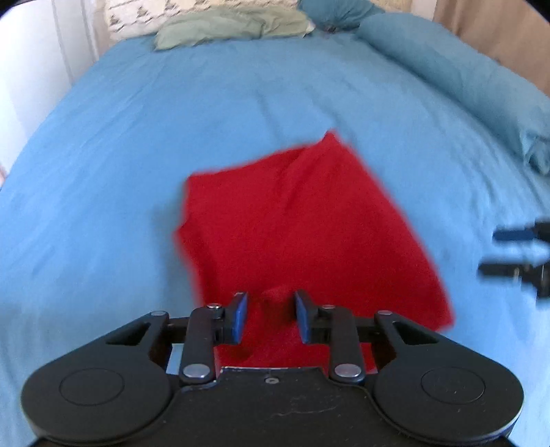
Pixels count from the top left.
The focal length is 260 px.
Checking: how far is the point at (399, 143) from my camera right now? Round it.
14 in
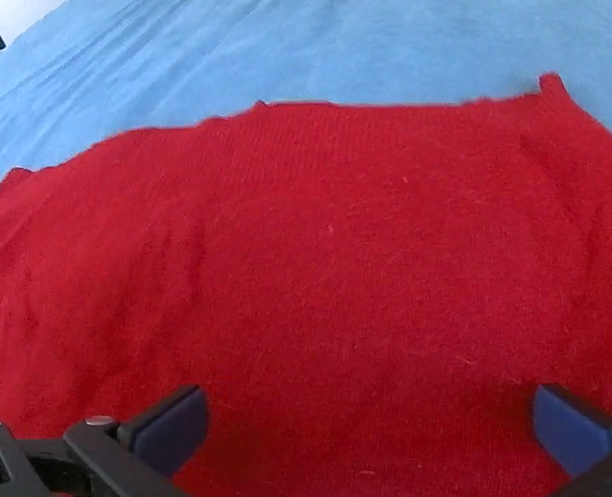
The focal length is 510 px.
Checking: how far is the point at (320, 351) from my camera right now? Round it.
6 in
